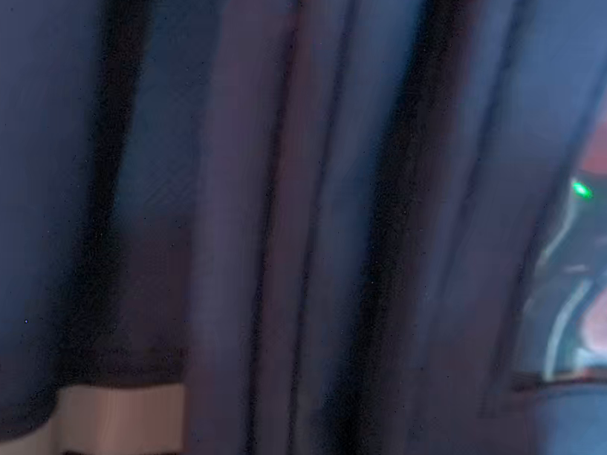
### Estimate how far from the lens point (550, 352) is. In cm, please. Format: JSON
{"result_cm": 9.1}

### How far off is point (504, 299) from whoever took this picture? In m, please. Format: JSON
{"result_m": 0.086}

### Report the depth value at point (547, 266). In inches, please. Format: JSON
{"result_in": 3.4}

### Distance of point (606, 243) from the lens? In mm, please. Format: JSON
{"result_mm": 88}

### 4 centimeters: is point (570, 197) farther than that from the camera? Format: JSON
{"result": true}

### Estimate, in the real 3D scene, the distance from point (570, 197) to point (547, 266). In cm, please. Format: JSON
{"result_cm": 1.1}

